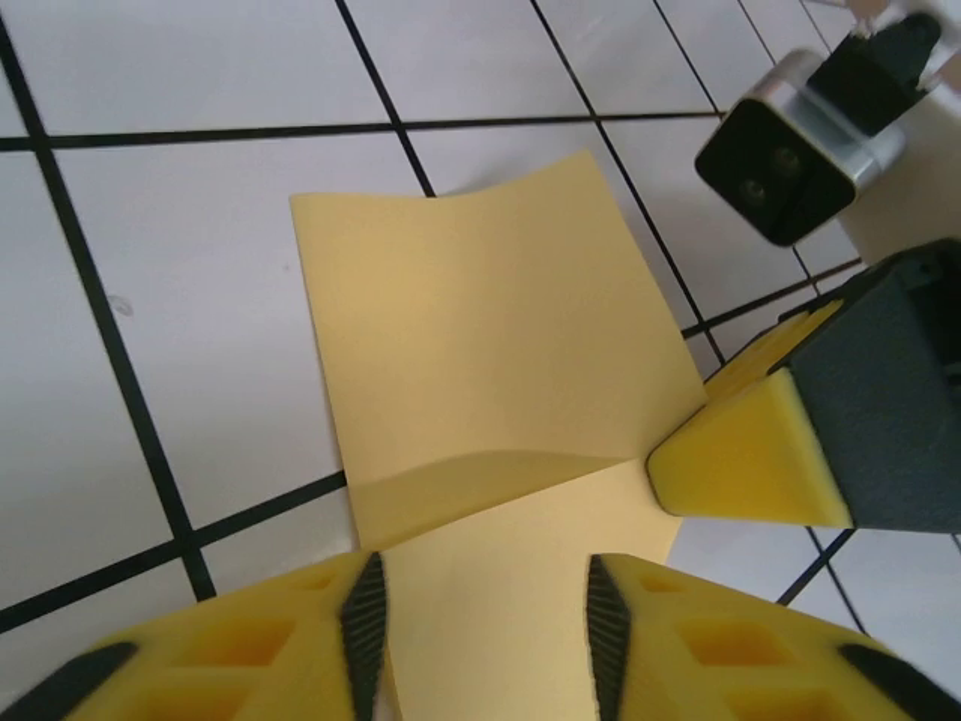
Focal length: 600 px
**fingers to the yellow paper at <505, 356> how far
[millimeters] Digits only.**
97

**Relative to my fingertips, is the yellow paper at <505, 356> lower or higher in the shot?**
higher

